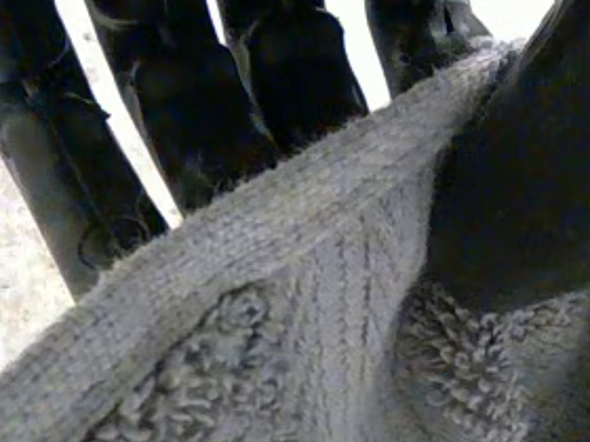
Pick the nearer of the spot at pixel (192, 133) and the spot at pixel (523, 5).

The spot at pixel (192, 133)

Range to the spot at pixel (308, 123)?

0.137 metres

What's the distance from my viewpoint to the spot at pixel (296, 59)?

0.138 metres

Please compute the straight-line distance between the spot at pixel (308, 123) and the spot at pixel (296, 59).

0.010 metres

